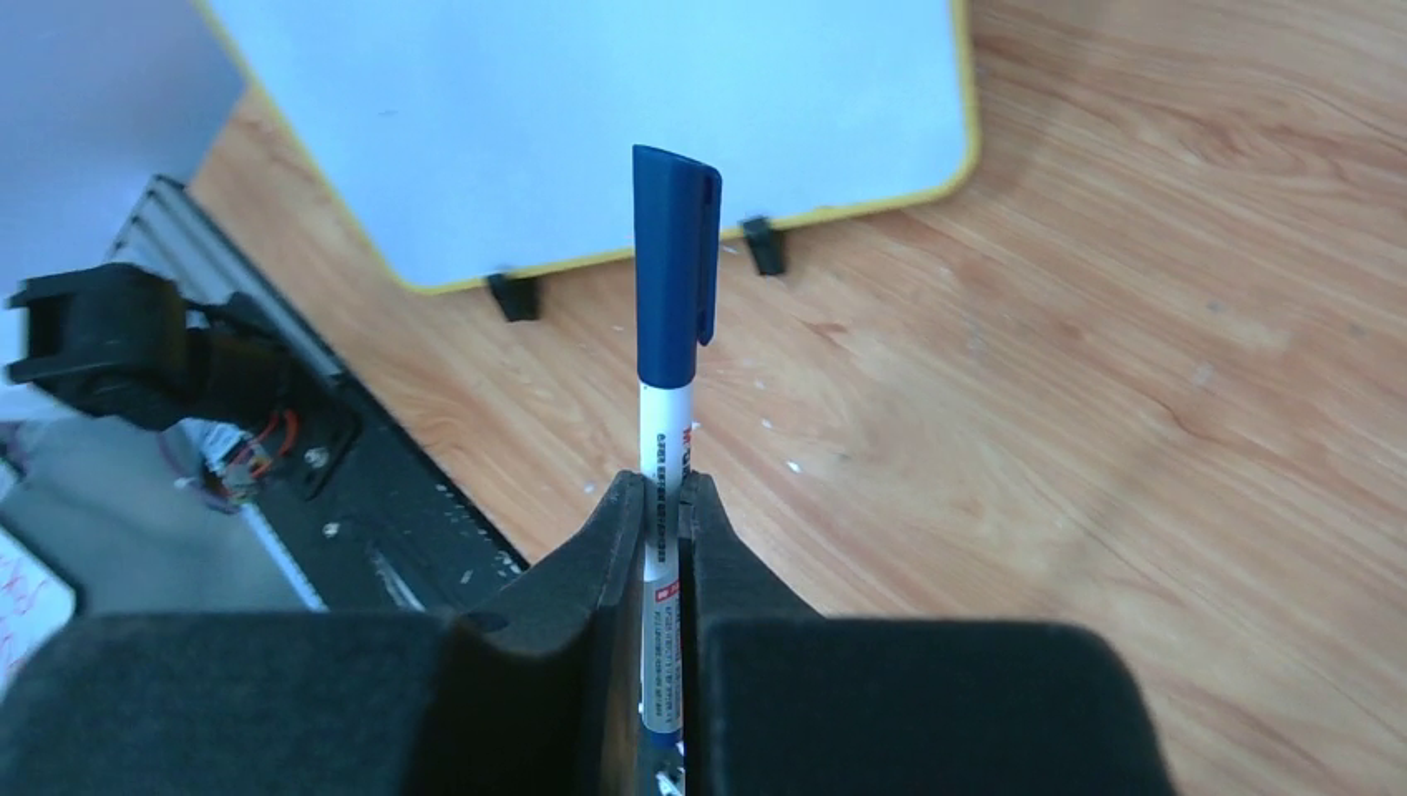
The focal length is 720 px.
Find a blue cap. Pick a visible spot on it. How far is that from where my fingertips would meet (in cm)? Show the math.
Where the fingertips would meet: at (668, 488), depth ≈ 14.9 cm
Blue cap: at (676, 183), depth ≈ 11.1 cm
Forward = object depth - fingertip depth = 11.1 - 14.9 = -3.8 cm
Right of the fingertips ≈ 0.3 cm
Down from the fingertips ≈ -5.2 cm
Total distance = sqrt(forward^2 + right^2 + down^2) = sqrt((-3.8)^2 + 0.3^2 + (-5.2)^2) = 6.4 cm
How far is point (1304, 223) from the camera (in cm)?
28.4
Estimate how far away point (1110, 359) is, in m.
0.30
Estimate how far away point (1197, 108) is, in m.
0.31
